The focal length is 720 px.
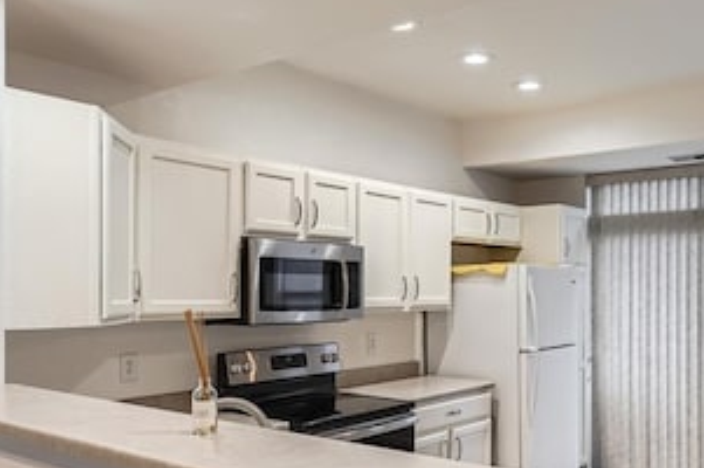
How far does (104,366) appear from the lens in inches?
123

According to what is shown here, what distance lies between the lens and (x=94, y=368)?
3.09 metres

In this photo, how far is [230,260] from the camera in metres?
3.24

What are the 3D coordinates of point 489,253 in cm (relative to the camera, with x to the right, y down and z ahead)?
(102, 15, 521)

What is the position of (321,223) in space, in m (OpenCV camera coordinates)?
(-0.14, -0.04, 3.67)

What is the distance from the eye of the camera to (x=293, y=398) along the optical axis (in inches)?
146

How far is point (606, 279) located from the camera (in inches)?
208

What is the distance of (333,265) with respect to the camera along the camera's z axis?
3683mm

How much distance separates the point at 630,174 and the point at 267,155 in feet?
9.25

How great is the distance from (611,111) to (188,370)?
115 inches

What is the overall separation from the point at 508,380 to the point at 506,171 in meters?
1.72

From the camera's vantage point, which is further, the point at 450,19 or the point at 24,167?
the point at 450,19

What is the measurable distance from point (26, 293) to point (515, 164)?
349 cm

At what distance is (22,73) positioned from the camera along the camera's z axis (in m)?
2.93

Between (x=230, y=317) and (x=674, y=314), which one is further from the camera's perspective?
(x=674, y=314)

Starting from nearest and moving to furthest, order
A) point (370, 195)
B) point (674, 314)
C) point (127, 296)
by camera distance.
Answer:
point (127, 296)
point (370, 195)
point (674, 314)

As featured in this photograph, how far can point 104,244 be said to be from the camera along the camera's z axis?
8.10 ft

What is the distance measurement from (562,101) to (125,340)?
295 cm

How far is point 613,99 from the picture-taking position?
14.4 feet

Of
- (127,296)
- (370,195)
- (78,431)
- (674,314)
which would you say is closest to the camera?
(78,431)

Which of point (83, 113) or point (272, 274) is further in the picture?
point (272, 274)

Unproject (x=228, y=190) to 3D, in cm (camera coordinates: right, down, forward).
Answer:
(-52, -17, 326)

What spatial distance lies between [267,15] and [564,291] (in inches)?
124
